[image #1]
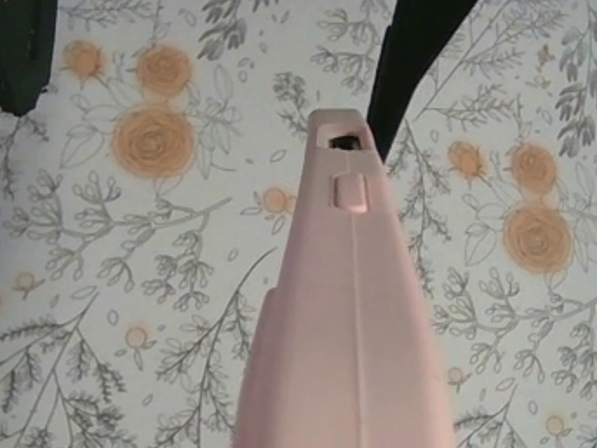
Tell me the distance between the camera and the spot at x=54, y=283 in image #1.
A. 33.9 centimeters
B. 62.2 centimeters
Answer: A.
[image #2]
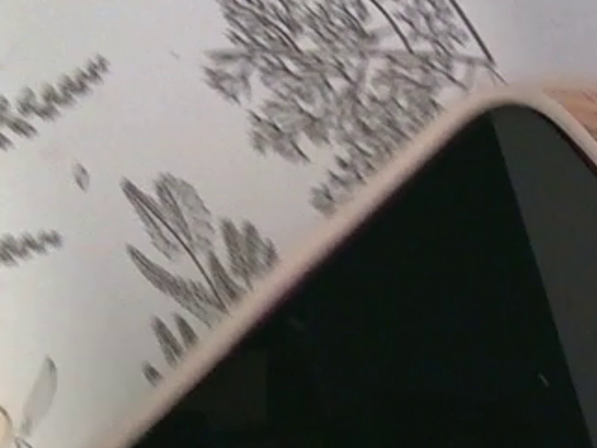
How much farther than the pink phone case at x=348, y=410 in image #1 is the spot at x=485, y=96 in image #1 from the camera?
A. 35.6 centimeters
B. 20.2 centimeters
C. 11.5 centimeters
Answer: A.
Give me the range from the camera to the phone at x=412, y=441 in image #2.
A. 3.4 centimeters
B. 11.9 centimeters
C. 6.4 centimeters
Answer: B.
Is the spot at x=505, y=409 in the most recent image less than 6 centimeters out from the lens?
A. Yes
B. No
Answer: B.
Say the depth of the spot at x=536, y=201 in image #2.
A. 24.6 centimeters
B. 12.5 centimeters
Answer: B.
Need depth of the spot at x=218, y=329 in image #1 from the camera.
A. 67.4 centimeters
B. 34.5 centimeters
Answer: B.
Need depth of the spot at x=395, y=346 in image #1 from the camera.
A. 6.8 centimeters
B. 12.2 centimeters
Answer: A.
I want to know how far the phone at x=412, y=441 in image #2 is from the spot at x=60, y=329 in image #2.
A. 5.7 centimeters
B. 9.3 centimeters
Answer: A.
